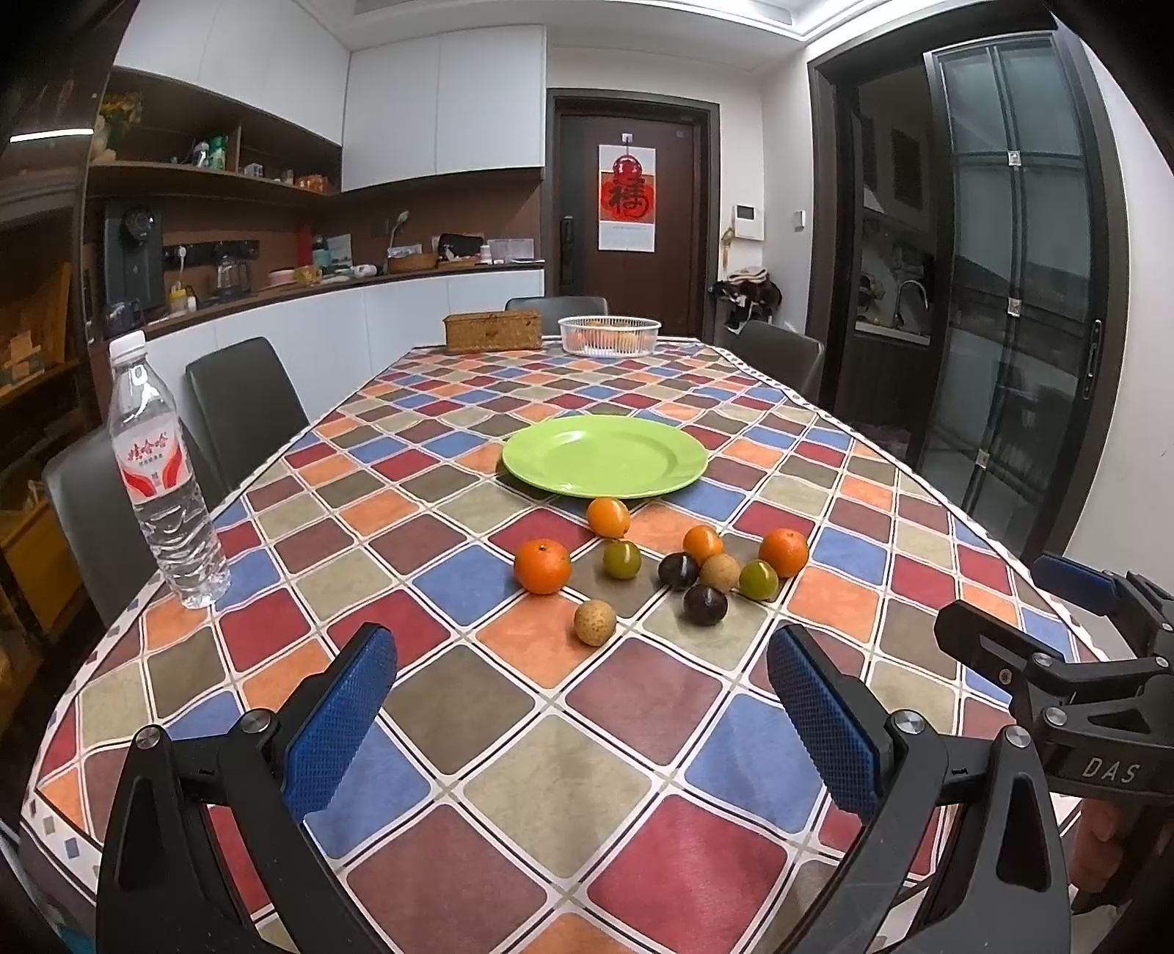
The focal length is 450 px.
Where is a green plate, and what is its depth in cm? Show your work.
Position in the image: (585, 455)
Opposite edges: (503, 454), (707, 458)
Apparent span = √((707 − 503)² + (458 − 454)²) = 204 px
True span ≈ 21.8 cm
Depth = focal length × true span ÷ apparent span = 450 × 21.8 ÷ 204 = 48.1 cm
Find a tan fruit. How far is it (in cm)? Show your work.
Position in the image: (593, 617)
Opposite edges: (594, 599), (594, 646)
Apparent span = 646 − 599 = 47 px
True span ≈ 2.8 cm
Depth = focal length × true span ÷ apparent span = 450 × 2.8 ÷ 47 = 26.8 cm
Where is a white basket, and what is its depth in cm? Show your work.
Position in the image: (593, 336)
Opposite edges: (561, 336), (657, 336)
Apparent span = 657 − 561 = 96 px
True span ≈ 23.4 cm
Depth = focal length × true span ÷ apparent span = 450 × 23.4 ÷ 96 = 109.7 cm
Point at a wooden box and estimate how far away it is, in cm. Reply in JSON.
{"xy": [478, 329], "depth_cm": 108.9}
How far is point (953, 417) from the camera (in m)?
1.133
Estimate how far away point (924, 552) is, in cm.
34.3
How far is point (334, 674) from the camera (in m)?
0.082
